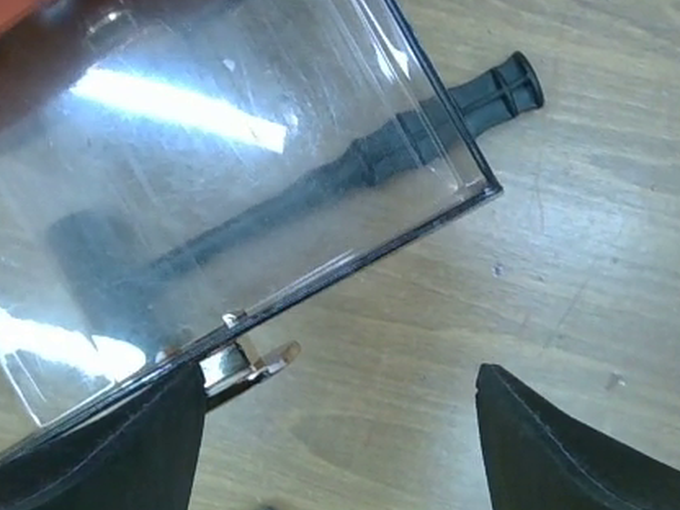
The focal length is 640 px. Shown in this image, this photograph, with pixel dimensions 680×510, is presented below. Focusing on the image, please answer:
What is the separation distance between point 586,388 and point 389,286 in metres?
0.092

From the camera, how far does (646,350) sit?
0.256m

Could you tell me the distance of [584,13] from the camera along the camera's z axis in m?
0.252

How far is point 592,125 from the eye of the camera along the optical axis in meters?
0.254

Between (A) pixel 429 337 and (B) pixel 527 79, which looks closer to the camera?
(B) pixel 527 79

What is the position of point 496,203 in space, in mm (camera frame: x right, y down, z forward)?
(64, -21, 260)

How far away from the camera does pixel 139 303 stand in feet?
0.927

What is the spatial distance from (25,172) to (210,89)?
3.55 inches

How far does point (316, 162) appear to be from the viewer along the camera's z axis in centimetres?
26.9

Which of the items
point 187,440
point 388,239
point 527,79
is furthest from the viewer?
point 388,239

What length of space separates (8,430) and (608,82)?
0.989ft

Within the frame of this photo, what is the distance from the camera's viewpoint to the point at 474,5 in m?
0.257

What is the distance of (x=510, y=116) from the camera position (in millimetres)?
249

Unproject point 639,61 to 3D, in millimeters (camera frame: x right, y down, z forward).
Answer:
(118, -76, 250)

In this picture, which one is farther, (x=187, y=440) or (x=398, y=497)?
(x=398, y=497)

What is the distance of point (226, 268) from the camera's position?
277 mm

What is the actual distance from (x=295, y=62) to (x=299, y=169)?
0.141 feet

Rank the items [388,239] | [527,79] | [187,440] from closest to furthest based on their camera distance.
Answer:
1. [187,440]
2. [527,79]
3. [388,239]

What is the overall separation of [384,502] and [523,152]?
0.160 m

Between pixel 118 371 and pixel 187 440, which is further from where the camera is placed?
pixel 118 371

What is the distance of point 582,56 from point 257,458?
21.6cm

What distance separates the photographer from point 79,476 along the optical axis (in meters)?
0.085

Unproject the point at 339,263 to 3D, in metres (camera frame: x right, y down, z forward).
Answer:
(0.000, 0.004, 0.270)
